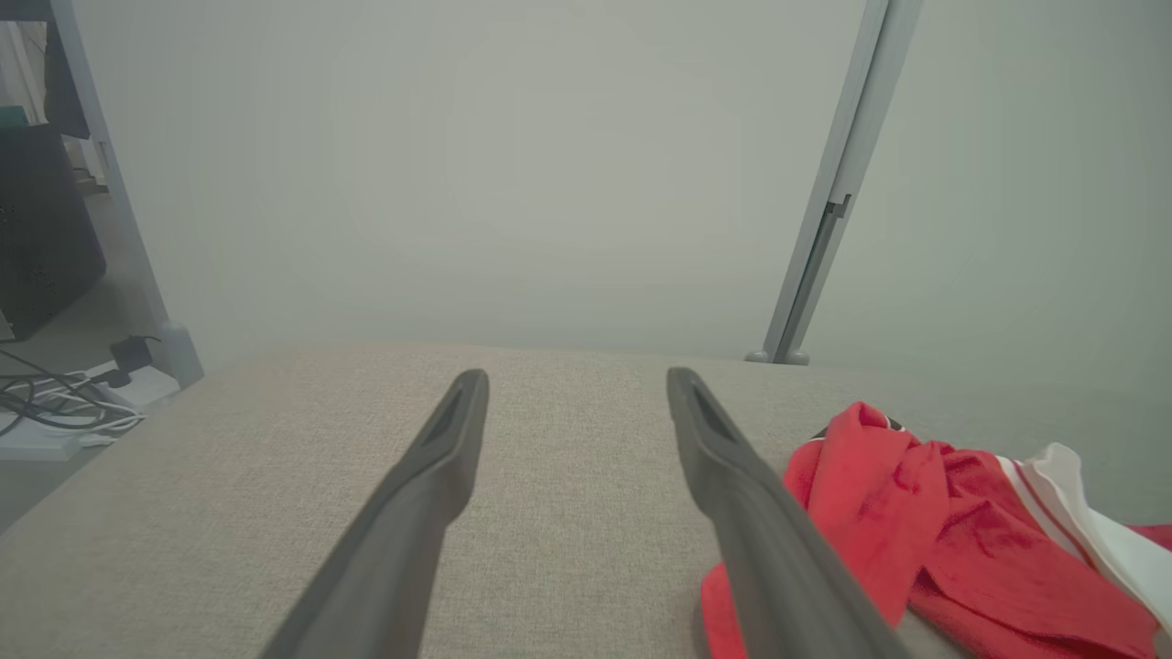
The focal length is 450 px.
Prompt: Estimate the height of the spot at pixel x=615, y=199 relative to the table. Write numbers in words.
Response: Eleven centimetres.

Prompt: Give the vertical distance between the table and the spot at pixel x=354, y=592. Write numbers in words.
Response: Fifteen centimetres.

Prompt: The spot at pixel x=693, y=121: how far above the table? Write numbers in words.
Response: Twenty-one centimetres.

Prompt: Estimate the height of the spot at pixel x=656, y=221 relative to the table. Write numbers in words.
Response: Eight centimetres.

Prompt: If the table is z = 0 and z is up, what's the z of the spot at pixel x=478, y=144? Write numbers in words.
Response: Seventeen centimetres.

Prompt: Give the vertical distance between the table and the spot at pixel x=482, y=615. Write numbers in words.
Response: Zero centimetres.

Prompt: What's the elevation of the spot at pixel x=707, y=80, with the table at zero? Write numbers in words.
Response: Twenty-six centimetres.

